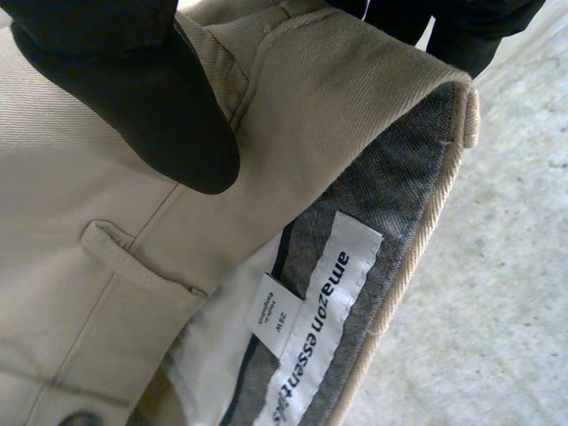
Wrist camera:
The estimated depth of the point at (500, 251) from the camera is 568 mm.
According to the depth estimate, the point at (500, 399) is 540 mm from the camera.
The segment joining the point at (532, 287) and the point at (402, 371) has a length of 251 mm.
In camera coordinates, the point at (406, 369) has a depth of 603 mm.
